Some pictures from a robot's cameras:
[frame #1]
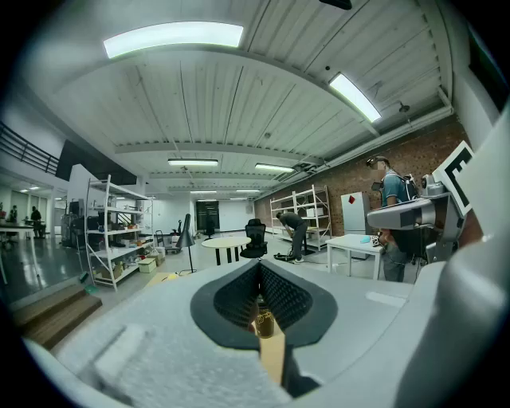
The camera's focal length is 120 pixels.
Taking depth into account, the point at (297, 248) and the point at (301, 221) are two feet apart.
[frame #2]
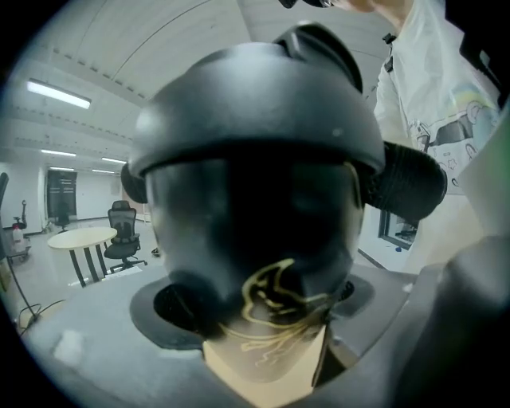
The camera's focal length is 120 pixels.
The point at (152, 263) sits five feet from the camera.
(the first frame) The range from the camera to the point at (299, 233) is eight feet.
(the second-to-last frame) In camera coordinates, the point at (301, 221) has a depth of nine feet.
